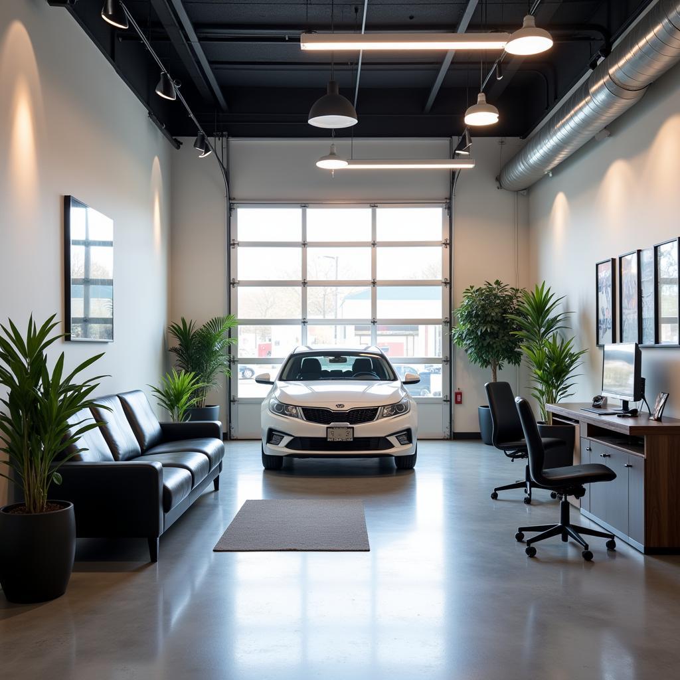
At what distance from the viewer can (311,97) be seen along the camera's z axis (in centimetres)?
977

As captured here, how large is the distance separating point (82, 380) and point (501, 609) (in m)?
3.97

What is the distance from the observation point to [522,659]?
2.83 metres

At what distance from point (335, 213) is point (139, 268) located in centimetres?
321

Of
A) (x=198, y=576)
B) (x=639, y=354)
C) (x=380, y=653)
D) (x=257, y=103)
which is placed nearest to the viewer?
(x=380, y=653)

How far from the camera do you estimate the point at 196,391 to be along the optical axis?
31.0 ft

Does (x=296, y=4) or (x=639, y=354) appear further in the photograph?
(x=296, y=4)

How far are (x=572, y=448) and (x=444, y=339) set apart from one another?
4.48m

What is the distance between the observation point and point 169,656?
288cm

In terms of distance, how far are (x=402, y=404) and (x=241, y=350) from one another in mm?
3744

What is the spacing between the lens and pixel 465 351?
10.1 meters

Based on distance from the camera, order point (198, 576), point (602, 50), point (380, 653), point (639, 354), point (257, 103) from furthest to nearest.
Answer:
1. point (257, 103)
2. point (602, 50)
3. point (639, 354)
4. point (198, 576)
5. point (380, 653)

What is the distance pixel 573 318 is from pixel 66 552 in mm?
6203

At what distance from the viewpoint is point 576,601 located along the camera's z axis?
11.5 ft

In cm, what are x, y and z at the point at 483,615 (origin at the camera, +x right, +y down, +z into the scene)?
(67, 128, 333)

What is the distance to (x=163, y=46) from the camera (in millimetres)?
8172

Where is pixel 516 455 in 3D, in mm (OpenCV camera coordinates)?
(1444, 949, 5855)

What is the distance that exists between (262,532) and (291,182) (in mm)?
6355

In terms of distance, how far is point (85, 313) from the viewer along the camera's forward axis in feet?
19.6

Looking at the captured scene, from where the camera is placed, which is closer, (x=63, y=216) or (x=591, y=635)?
(x=591, y=635)

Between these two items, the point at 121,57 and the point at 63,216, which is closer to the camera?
the point at 63,216

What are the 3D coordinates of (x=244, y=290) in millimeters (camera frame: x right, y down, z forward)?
(-1361, -702, 10141)

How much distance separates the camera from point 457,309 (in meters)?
9.80
